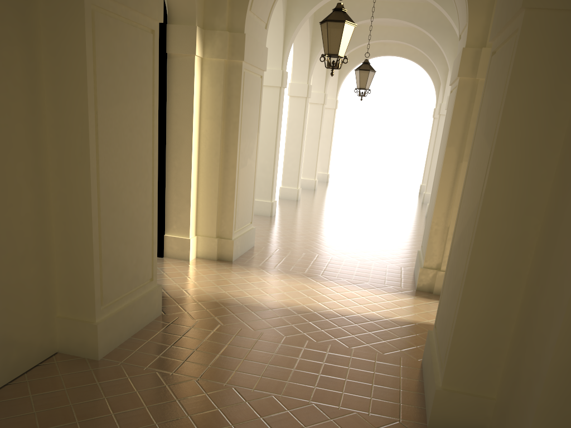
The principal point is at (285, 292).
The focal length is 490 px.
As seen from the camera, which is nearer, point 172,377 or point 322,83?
point 172,377

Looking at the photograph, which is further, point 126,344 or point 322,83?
point 322,83

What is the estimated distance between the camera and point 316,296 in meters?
8.00

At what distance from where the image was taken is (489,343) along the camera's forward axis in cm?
435

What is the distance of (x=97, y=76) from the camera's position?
4.60m

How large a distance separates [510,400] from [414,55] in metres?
22.4

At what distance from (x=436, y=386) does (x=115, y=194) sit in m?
3.82

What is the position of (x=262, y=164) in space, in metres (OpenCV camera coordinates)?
(-0.67, -3.67, 14.08)

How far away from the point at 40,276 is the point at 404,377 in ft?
13.3

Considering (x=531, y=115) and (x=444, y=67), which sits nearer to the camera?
(x=531, y=115)

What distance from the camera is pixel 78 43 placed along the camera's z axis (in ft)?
14.4

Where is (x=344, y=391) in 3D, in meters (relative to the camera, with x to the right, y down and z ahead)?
(0.62, 1.06, 5.18)

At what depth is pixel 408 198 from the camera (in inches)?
858

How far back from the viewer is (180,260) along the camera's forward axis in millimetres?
9247

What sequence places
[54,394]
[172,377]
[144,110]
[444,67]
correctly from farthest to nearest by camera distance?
[444,67] > [144,110] > [172,377] > [54,394]

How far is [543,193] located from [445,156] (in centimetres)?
452

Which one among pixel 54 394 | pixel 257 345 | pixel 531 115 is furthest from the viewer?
pixel 257 345

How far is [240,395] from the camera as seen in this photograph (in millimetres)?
4917

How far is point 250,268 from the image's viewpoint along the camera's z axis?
30.2 ft

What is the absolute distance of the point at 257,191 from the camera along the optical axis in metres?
14.3

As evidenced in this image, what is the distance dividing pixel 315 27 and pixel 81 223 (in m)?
14.2

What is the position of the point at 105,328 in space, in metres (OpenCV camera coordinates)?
(-1.97, 0.40, 5.36)

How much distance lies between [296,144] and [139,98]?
41.4ft
